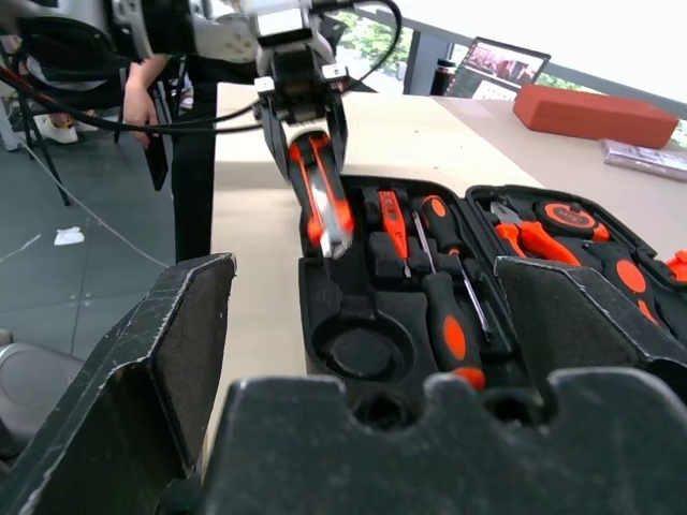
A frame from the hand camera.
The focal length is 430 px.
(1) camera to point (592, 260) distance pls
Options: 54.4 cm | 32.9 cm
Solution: 32.9 cm
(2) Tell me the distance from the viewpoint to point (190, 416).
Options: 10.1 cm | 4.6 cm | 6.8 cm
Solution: 6.8 cm
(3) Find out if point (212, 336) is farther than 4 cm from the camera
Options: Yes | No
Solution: Yes
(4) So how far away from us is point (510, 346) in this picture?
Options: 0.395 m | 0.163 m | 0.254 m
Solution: 0.254 m
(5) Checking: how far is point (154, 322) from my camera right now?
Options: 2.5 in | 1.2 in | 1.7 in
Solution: 2.5 in
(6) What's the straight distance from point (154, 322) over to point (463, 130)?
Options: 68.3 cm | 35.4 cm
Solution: 68.3 cm
